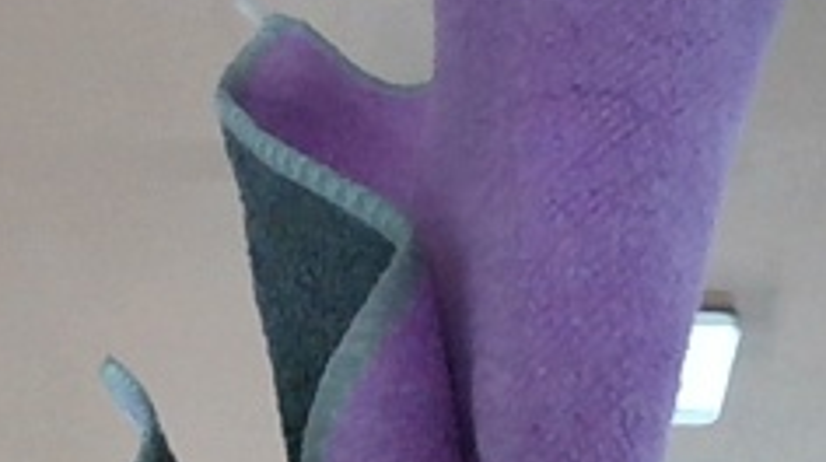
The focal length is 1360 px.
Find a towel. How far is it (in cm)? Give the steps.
Location: (481, 239)
Opposite edges: (245, 220), (684, 341)
Size in pixels = √((684 - 245)² + (341 - 220)²) = 455 px
Real size ≈ 6.5 cm
Distance from the camera = focal length × real size / size in pixels = 1360 × 6.5 / 455 = 19.4 cm
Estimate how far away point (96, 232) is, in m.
0.671
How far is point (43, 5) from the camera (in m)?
0.554
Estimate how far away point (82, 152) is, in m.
0.626
